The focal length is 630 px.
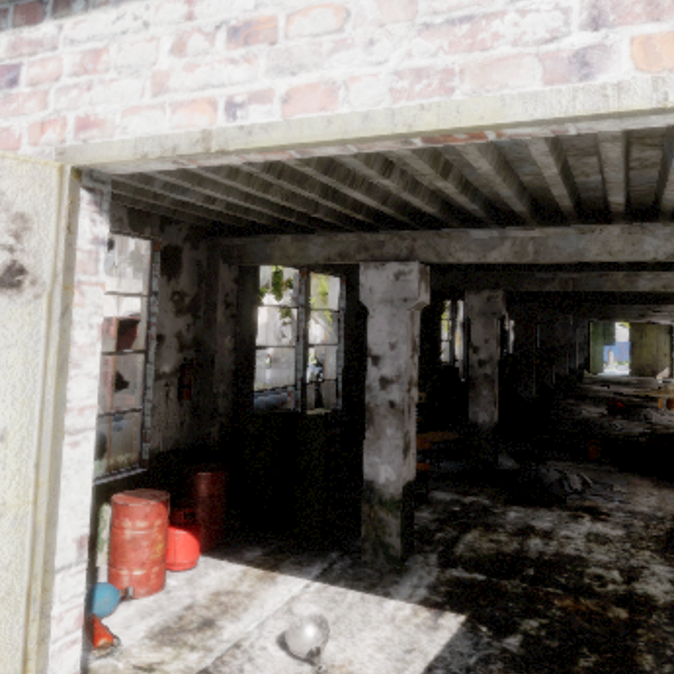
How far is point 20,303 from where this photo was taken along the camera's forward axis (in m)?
3.12

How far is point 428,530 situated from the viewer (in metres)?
9.83

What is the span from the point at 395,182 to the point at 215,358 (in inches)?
180

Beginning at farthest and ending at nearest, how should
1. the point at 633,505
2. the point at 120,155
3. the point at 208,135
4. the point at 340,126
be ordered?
the point at 633,505 → the point at 120,155 → the point at 208,135 → the point at 340,126

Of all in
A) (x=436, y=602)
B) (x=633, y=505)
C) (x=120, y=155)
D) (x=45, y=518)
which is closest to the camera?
(x=120, y=155)

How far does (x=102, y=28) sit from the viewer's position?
3199 mm

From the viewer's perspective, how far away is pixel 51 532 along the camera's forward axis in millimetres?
3369

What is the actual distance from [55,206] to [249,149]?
1.13m

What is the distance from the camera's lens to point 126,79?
3.13m

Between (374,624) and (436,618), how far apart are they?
70 centimetres

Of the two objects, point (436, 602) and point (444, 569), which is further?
point (444, 569)

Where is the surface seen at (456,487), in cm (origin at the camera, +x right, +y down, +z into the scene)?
(231, 284, 1244)

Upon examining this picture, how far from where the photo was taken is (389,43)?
252cm

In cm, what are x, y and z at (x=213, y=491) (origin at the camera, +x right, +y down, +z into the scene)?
(-166, 203, 872)

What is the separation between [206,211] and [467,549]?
234 inches

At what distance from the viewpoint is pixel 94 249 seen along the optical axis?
349 centimetres

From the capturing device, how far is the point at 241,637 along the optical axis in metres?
6.43

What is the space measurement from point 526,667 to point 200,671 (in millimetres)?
2952

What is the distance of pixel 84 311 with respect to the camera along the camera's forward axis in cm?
346

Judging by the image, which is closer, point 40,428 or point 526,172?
point 40,428

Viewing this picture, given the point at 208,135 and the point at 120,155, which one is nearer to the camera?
the point at 208,135

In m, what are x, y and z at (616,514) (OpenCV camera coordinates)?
(4.77, 2.97, 10.97)

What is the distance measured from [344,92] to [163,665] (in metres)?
5.38
